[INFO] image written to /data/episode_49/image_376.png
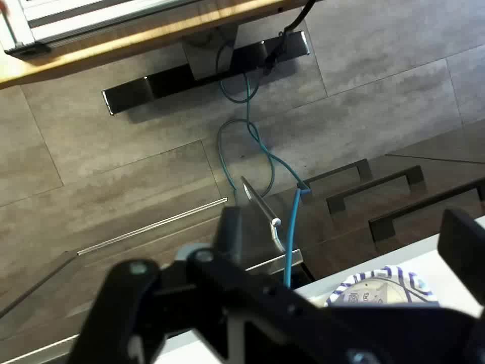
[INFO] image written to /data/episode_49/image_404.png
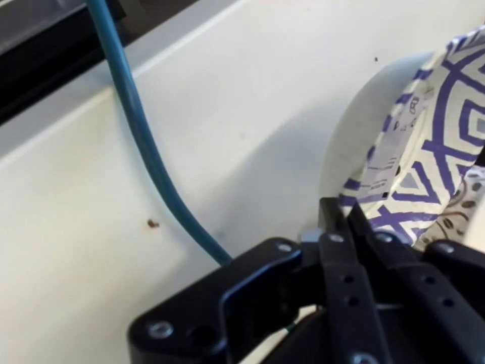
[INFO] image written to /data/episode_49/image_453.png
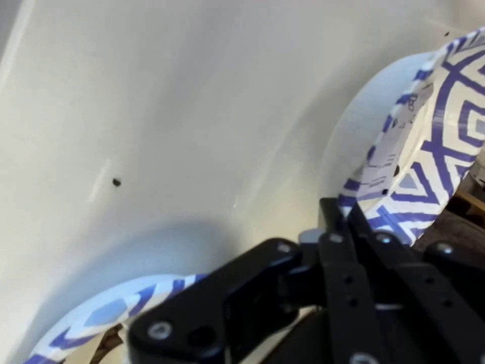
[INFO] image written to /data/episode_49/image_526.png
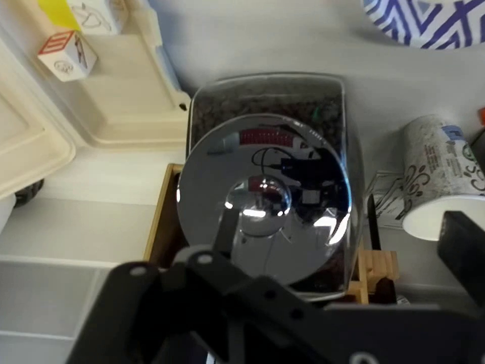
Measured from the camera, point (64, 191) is 60.5 cm away.
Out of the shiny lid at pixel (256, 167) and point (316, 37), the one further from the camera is point (316, 37).
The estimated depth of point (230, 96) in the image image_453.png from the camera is 17.5 cm.
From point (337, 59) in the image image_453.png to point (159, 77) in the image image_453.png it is 10.4 cm.
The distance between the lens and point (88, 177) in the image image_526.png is 56.6 cm.
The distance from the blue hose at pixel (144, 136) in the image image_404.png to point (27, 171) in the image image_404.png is 5.0 cm.
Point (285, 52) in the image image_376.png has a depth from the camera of 115.8 cm.
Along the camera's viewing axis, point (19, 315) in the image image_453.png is 17.7 cm out.
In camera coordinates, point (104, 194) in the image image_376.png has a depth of 121.9 cm.
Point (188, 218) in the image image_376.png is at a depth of 118.5 cm.
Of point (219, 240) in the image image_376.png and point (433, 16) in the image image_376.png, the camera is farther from point (433, 16) in the image image_376.png.
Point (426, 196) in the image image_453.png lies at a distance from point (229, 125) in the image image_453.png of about 13.4 cm.
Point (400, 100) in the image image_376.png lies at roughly 123.3 cm from the camera.
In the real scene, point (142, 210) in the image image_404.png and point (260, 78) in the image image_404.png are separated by 10.2 cm, point to point.
